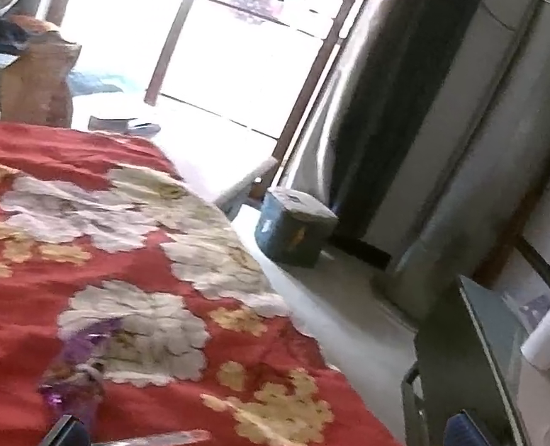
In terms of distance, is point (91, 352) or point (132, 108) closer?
point (91, 352)

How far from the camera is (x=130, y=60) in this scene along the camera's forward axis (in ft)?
7.72

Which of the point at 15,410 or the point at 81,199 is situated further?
the point at 81,199

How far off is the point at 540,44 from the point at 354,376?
1533 mm

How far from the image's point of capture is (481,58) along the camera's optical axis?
5.912 ft

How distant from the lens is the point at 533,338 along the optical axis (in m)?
0.96

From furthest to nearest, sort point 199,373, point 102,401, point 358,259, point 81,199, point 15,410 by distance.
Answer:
point 358,259, point 81,199, point 199,373, point 102,401, point 15,410

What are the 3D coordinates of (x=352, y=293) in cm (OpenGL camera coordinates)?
(34.1, -30.3, -187.7)

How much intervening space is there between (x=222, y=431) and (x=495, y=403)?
0.78m

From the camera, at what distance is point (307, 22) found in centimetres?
218.7

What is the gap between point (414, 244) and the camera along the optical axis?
188.7cm

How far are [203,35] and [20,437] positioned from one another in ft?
7.96

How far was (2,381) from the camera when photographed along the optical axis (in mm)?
209

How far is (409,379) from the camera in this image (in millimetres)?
1357

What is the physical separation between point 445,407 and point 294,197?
1149 millimetres

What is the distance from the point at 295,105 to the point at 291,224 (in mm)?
782

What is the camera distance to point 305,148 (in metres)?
2.07

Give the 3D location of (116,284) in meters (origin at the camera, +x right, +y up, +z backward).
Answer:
(-0.125, -0.046, -0.328)

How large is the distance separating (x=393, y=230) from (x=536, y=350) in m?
1.25

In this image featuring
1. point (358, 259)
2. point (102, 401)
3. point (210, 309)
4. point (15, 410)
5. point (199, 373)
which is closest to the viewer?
point (15, 410)

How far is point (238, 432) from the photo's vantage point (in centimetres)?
24.8

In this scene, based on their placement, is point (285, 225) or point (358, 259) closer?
point (285, 225)

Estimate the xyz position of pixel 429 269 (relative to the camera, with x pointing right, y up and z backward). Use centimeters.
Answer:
(67.8, -18.5, -182.2)
